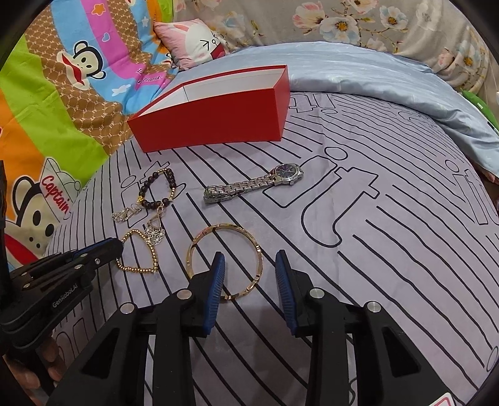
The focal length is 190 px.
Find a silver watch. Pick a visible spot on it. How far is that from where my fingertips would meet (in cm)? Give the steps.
Where the fingertips would meet: pixel (252, 263), depth ≈ 12.9 cm
Silver watch: pixel (286, 174), depth ≈ 17.2 cm
Ahead = object depth - fingertip depth = 17.2 - 12.9 = 4.3 cm
Right of the fingertips ≈ 3.2 cm
Down from the fingertips ≈ -6.9 cm
Straight-line distance = sqrt(ahead^2 + right^2 + down^2) = sqrt(4.3^2 + 3.2^2 + (-6.9)^2) = 8.7 cm
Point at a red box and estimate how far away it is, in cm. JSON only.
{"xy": [243, 105], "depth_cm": 18.9}
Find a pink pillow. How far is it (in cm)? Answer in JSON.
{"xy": [198, 47], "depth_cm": 68.3}
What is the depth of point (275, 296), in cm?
11.4
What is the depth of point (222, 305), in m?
0.116
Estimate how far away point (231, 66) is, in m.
0.492
